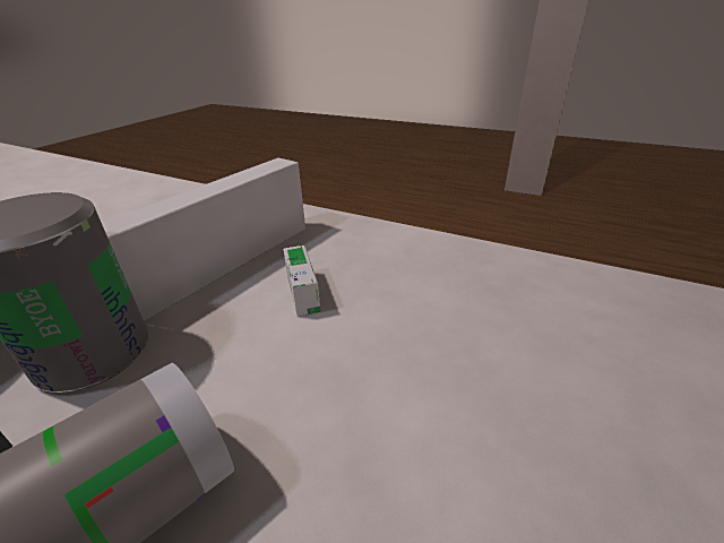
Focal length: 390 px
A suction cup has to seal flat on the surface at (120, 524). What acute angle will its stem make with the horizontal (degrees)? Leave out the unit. 13
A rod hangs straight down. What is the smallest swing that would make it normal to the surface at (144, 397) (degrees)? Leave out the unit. 0
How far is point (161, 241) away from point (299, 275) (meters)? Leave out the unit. 0.11
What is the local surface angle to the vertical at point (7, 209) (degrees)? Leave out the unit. 90
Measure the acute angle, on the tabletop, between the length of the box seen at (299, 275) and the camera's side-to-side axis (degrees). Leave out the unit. 74
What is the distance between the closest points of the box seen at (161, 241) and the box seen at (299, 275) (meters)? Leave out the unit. 0.05
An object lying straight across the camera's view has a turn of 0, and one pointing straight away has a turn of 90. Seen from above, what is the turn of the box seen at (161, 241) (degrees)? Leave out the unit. 54
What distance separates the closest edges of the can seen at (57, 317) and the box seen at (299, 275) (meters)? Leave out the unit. 0.11
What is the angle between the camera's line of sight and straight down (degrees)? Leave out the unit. 57
